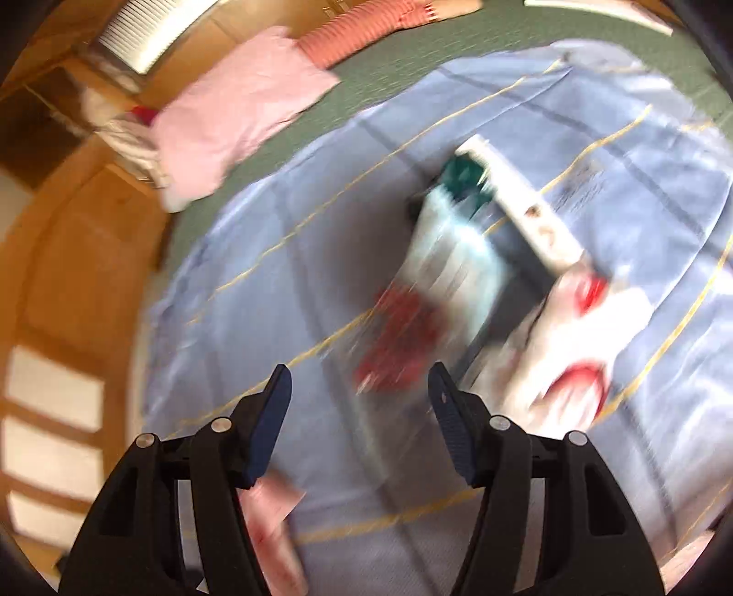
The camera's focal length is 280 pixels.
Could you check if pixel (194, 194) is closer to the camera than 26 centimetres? No
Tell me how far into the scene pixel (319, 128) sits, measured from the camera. I'd say 46.0 centimetres.
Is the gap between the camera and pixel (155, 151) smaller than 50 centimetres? No
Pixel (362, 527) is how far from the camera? It's roughly 16.5 centimetres from the lens.
